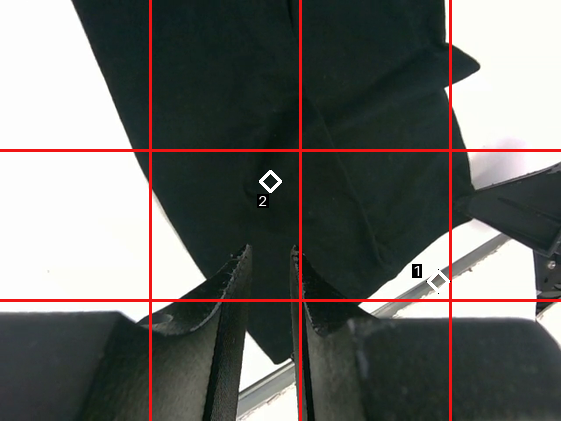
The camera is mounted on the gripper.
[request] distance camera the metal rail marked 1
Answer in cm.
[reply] about 33.0cm
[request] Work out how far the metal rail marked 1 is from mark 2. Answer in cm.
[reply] about 20.2cm
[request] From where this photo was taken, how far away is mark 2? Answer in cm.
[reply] about 24.2cm
